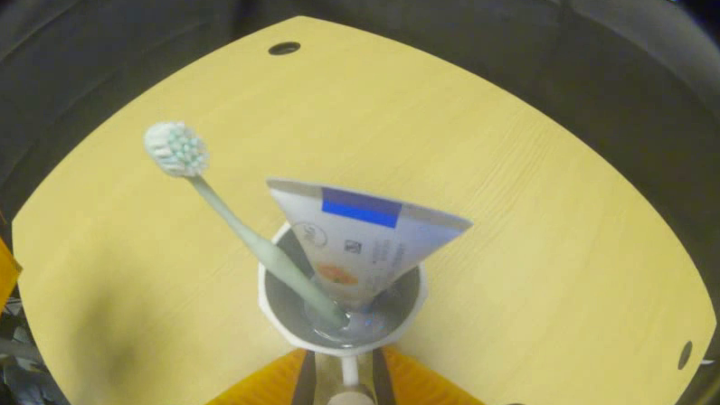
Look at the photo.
Prompt: Pixel 417,173 or pixel 383,64, farther from camera?
Response: Pixel 383,64, I'd say.

Prompt: Measure the straight-line distance from pixel 251,165 to pixel 388,74. Report lengths in cm.
Response: It's about 31.8cm.

Prompt: please estimate depth for pixel 352,85
Report lengths in cm.
Response: 48.0cm from the camera.

Prompt: How long would a straight line from pixel 417,173 to pixel 558,63 be? Report lengths in cm.
Response: It comes to 30.0cm.

Prompt: Which is closest to the camera between pixel 558,63 and pixel 388,74?
Response: Pixel 558,63 is the nearer one.

Prompt: Camera distance of pixel 574,249? Report lengths in cm.
Response: Estimated at 31.3cm.

Prompt: Range to pixel 251,165? Report lengths in cm.
Response: Depth: 38.5cm.

